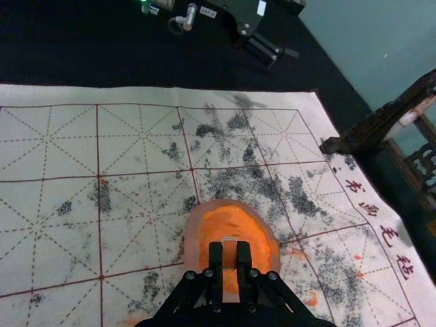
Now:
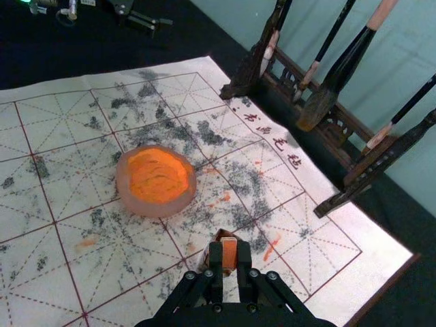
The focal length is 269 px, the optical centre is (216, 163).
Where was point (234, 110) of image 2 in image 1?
[335, 170]
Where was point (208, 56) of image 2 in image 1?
[313, 93]
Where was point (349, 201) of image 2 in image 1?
out of view
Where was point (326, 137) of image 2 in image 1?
out of view
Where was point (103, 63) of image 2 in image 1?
[197, 77]
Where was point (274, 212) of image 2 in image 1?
out of view
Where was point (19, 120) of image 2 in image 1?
[96, 129]
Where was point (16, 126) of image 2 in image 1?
[90, 135]
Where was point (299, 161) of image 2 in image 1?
[411, 267]
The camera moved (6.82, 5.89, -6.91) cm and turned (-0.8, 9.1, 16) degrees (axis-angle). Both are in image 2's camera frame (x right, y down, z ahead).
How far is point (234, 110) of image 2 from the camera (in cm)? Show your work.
Match in image 1: (335, 170)
Lens distortion: small
Without the rotation = (335, 170) rotated by (0.8, -9.1, -16) degrees = (284, 140)
Shift in x = 284 - 234 = 50 px
Pixels from centre = 284 - 216 = 68 px
Depth = (focal length * move right - pixels from centre * move ahead) / shift = (269 * 6.82 - 68 * (-6.91)) / 50 = (1834.58 - (-469.88)) / 50 = 2304.46 / 50 = 46.1 cm
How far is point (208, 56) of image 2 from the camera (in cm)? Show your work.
Match in image 1: (313, 93)
Lens distortion: small
Without the rotation = (313, 93) rotated by (0.8, -9.1, -16) degrees = (245, 74)
Shift in x = 245 - 208 = 37 px
Pixels from centre = 245 - 216 = 29 px
Depth = (focal length * move right - pixels from centre * move ahead) / shift = (269 * 6.82 - 29 * (-6.91)) / 37 = (1834.58 - (-200.39)) / 37 = 2034.97 / 37 = 55.0 cm
